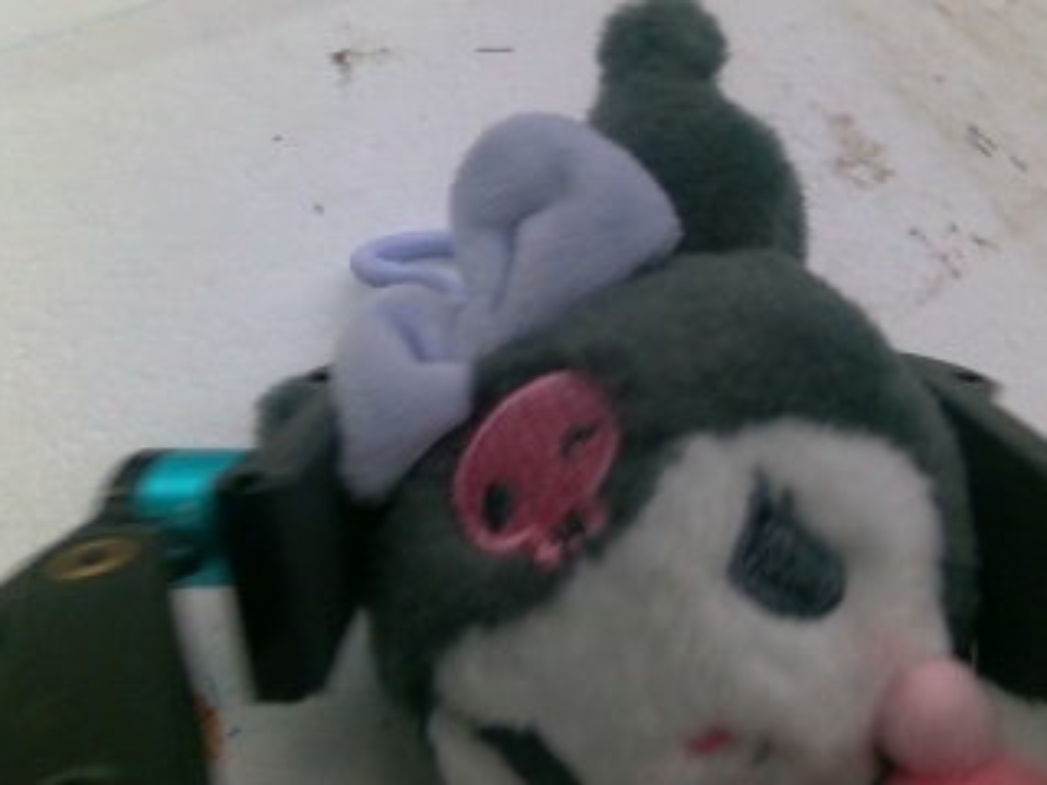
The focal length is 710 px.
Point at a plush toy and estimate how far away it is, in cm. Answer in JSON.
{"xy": [652, 466], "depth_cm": 6.5}
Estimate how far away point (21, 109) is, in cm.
14.7
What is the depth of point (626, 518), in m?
0.064
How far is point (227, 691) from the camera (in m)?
0.089
